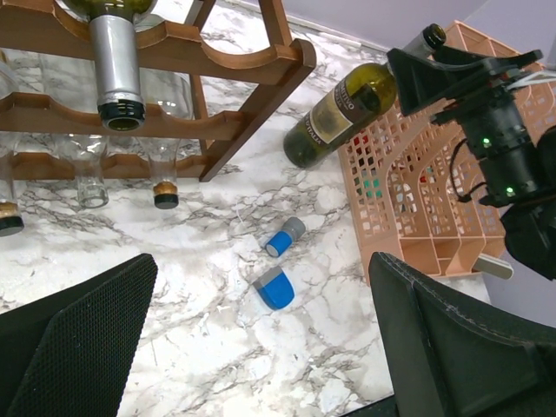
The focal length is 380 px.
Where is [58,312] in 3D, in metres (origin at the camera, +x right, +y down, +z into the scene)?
(-0.050, 0.024, 0.085)

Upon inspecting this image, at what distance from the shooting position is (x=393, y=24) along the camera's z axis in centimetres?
87.5

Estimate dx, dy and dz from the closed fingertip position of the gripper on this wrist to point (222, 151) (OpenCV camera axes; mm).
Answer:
(-63, -92, 326)

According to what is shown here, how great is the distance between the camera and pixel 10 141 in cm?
38.6

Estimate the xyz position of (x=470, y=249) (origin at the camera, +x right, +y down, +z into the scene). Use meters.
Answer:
(0.364, 0.078, 0.706)

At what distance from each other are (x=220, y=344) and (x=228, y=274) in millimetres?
91

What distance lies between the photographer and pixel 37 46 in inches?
9.77

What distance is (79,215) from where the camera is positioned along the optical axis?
1.454 feet

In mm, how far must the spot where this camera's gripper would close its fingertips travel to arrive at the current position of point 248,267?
392

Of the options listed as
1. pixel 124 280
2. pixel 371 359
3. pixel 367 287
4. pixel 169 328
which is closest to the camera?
pixel 124 280

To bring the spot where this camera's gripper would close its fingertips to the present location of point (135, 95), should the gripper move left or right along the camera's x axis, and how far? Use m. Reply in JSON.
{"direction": "left", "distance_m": 0.084}

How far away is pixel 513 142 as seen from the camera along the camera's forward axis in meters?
0.38

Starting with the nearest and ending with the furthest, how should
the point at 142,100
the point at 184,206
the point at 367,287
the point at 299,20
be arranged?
the point at 142,100, the point at 184,206, the point at 367,287, the point at 299,20

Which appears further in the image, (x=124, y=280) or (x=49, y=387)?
(x=124, y=280)

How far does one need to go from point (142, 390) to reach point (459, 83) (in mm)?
466

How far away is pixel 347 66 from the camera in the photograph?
0.82 m

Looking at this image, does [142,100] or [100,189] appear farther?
[100,189]

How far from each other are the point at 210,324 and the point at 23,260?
0.22 meters

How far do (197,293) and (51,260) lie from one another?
6.74 inches

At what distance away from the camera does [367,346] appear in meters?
0.59

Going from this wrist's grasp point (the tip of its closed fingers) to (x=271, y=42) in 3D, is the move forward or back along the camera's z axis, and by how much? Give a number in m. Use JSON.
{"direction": "forward", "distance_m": 0.220}

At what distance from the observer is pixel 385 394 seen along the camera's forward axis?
0.58 metres

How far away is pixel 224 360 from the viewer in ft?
1.55

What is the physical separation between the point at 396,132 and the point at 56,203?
48.9 centimetres

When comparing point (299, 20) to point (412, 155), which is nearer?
point (412, 155)

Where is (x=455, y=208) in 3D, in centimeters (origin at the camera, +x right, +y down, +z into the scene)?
(36.4, 0.1, 76.6)

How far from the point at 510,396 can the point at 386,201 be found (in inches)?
22.25
